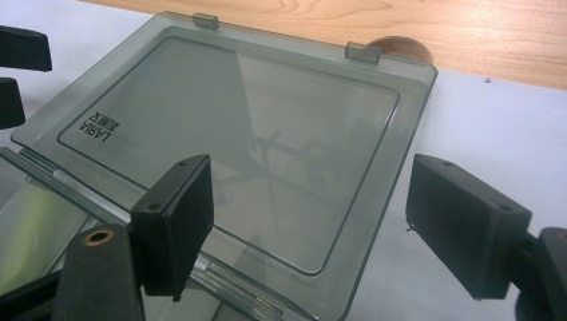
Looking through the camera, the point at (x=385, y=300) is about 121 mm away.
In this image, the depth of the hinge strip at (x=221, y=277) is roughly 101 mm.
The z-distance from the camera to the point at (x=249, y=308) is 96 mm.
As for the point at (x=338, y=297) and the point at (x=215, y=71), the farther away is the point at (x=215, y=71).
In camera coordinates, the point at (x=293, y=229) has a depth of 125 mm.
The camera's distance to the point at (x=191, y=220) comes out to 81 mm.
